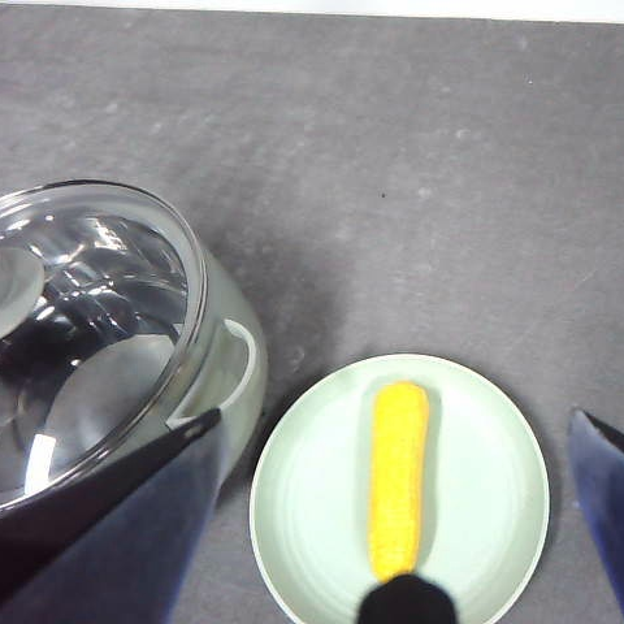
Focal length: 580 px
### Splitting the picture with one vertical line so the corn and the lid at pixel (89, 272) land on different sides, which side gets the corn: left or right?
right

### In the camera image, with column numbers increasing rightward, does the lid have a larger or smaller column number than the gripper?
smaller

### After the wrist spins the camera 360 degrees about its viewing axis, where does the plate at pixel (486, 486) appear, left or right?
right

